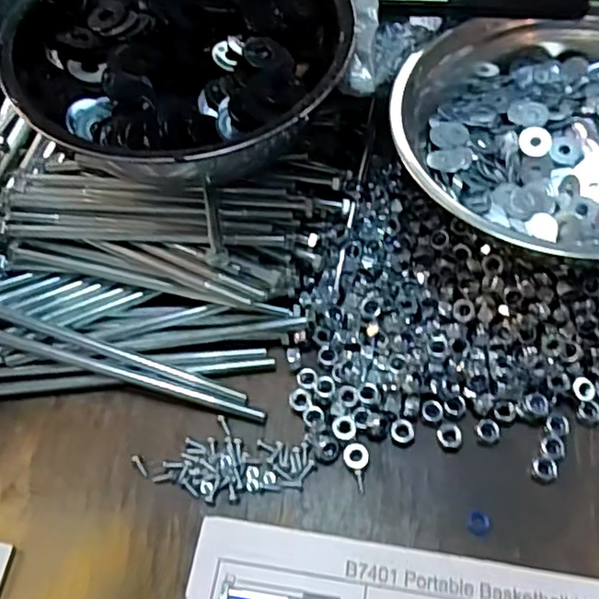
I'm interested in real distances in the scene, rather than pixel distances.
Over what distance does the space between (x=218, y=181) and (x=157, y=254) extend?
0.069 meters

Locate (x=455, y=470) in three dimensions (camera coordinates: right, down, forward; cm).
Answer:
(10.5, 11.5, 42.1)

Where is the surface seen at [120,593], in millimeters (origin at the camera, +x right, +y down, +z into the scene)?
(-111, 182, 402)

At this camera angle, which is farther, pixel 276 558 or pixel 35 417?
pixel 35 417

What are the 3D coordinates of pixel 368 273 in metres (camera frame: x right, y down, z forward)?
(0.052, -0.019, 0.466)

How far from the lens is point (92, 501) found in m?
0.430

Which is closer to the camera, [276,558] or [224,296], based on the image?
[276,558]

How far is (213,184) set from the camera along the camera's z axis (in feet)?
1.521

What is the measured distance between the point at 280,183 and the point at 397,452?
217 millimetres

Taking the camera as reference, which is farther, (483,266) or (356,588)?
(483,266)

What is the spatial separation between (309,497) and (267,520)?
31mm

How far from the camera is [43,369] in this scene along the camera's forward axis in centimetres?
47.4

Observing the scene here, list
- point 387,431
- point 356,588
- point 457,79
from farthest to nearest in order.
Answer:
point 457,79 > point 387,431 > point 356,588

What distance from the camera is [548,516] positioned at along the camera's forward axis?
0.404 meters

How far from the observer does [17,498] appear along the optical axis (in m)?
0.432

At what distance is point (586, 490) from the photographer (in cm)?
41.0

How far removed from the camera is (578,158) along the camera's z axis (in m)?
0.439

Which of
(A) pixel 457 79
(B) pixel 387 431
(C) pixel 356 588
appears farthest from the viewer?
(A) pixel 457 79

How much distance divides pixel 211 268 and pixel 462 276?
0.181 metres

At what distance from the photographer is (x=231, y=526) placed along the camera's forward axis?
0.409m

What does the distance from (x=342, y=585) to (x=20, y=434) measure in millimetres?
245

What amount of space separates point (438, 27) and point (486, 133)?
0.088m

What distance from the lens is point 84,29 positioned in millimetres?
457
